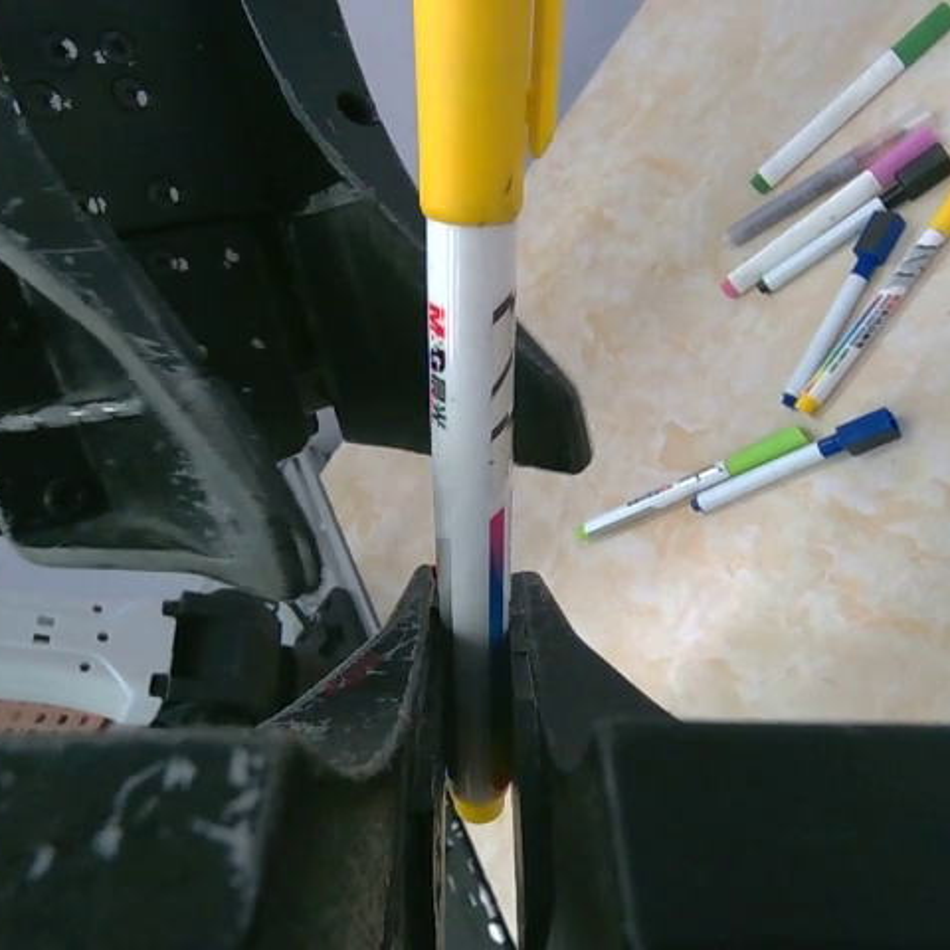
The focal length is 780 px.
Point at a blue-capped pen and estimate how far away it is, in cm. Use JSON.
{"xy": [885, 228], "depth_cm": 36.9}
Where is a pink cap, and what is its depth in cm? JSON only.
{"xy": [919, 139], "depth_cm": 37.4}
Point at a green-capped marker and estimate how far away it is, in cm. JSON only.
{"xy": [788, 440], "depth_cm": 37.0}
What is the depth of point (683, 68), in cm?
54.4
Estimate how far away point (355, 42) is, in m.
0.607
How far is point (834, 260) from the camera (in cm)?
39.7
